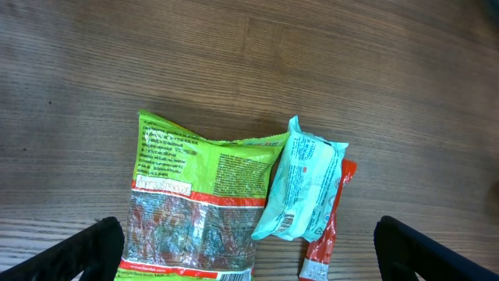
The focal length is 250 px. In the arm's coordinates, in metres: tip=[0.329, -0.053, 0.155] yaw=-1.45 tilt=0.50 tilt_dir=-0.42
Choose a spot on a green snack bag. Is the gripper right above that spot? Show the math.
Green snack bag: pixel (195, 204)
Going straight down, the gripper lands at: (208, 173)
Error right in the picture: about -0.012 m
Error up in the picture: about -0.029 m
Picture right, in the arm's axes = (cos(yaw), sin(yaw)) = (cos(-1.45), sin(-1.45)) = (0.121, -0.993)
Picture up, in the arm's axes = (-sin(yaw), cos(yaw)) = (0.993, 0.121)
Move = error right * picture right + error up * picture up = -0.012 * (0.121, -0.993) + (-0.029) * (0.993, 0.121) = (-0.030, 0.008) m
Target = tip + move = (0.329, -0.053) + (-0.030, 0.008) = (0.299, -0.045) m
Length of the move = sqrt((-0.030)^2 + 0.008^2) = 0.031 m
Lined up (within 0.02 m)? 0.031 >= 0.02, so no
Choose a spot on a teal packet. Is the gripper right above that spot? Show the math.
Teal packet: pixel (303, 187)
Going straight down, the gripper lands at: (208, 173)
Error right in the picture: about 0.093 m
Error up in the picture: about -0.017 m
Picture right, in the arm's axes = (cos(yaw), sin(yaw)) = (cos(-1.45), sin(-1.45)) = (0.121, -0.993)
Picture up, in the arm's axes = (-sin(yaw), cos(yaw)) = (0.993, 0.121)
Move = error right * picture right + error up * picture up = 0.093 * (0.121, -0.993) + (-0.017) * (0.993, 0.121) = (-0.006, -0.094) m
Target = tip + move = (0.329, -0.053) + (-0.006, -0.094) = (0.323, -0.147) m
Length of the move = sqrt((-0.006)^2 + (-0.094)^2) = 0.094 m
Lined up (within 0.02 m)? 0.094 >= 0.02, so no
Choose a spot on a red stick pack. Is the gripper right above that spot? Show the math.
Red stick pack: pixel (327, 239)
Going straight down, the gripper lands at: (208, 173)
Error right in the picture: about 0.134 m
Error up in the picture: about -0.082 m
Picture right, in the arm's axes = (cos(yaw), sin(yaw)) = (cos(-1.45), sin(-1.45)) = (0.121, -0.993)
Picture up, in the arm's axes = (-sin(yaw), cos(yaw)) = (0.993, 0.121)
Move = error right * picture right + error up * picture up = 0.134 * (0.121, -0.993) + (-0.082) * (0.993, 0.121) = (-0.065, -0.143) m
Target = tip + move = (0.329, -0.053) + (-0.065, -0.143) = (0.264, -0.196) m
Length of the move = sqrt((-0.065)^2 + (-0.143)^2) = 0.157 m
Lined up (within 0.02 m)? 0.157 >= 0.02, so no
